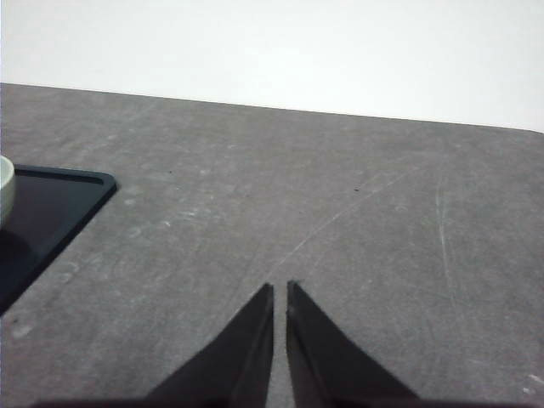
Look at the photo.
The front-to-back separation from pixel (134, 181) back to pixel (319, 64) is 22.9 cm.
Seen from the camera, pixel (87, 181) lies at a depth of 42.5 cm.
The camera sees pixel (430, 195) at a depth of 46.5 cm.
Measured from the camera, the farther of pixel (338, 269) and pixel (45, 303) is pixel (338, 269).
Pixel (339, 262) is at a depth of 34.4 cm.
